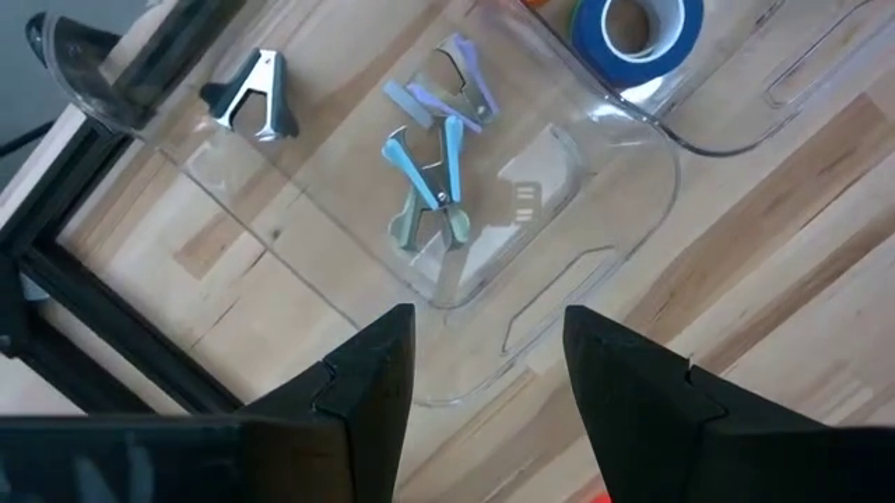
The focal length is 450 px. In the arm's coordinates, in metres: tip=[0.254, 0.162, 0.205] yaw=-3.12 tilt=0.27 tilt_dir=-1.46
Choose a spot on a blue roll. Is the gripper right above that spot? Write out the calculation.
Blue roll: at (629, 71)
Spot straight below the gripper: (475, 259)
Error right in the picture ≈ 0.081 m
Error up in the picture ≈ 0.104 m
Picture right, in the arm's axes = (cos(yaw), sin(yaw)) = (cos(-3.12), sin(-3.12)) = (-1.000, -0.022)
Picture up, in the arm's axes = (-sin(yaw), cos(yaw)) = (0.022, -1.000)
Move = error right * picture right + error up * picture up = 0.081 * (-1.000, -0.022) + 0.104 * (0.022, -1.000) = (-0.079, -0.106) m
Goal = tip + move = (0.254, 0.162) + (-0.079, -0.106) = (0.175, 0.056) m
Distance to move = sqrt((-0.079)^2 + (-0.106)^2) = 0.132 m
Lined up (within 0.02 m)? 0.132 >= 0.02, so no
